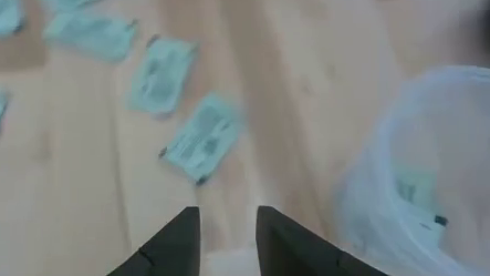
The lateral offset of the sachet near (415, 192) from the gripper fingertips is 12.8 cm right.
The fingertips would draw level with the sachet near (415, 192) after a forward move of 10.8 cm.
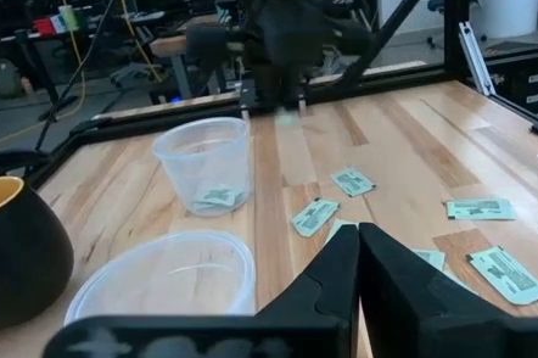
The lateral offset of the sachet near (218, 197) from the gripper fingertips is 13.0 cm left.
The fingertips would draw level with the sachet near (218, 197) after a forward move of 30.7 cm.
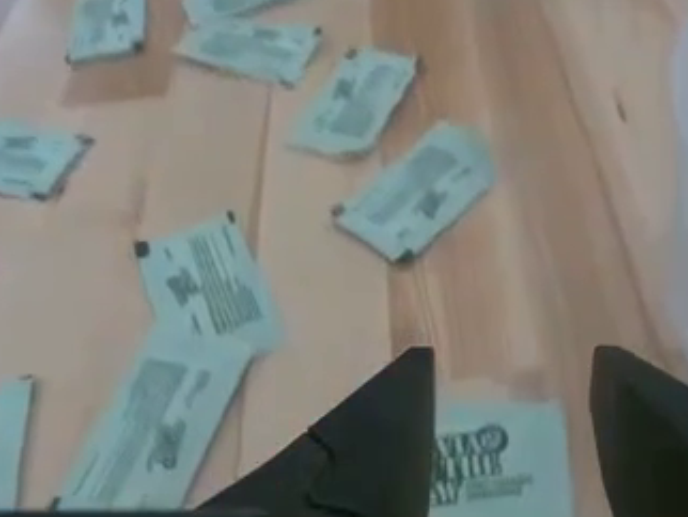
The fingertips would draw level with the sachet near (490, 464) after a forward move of 5.9 cm.
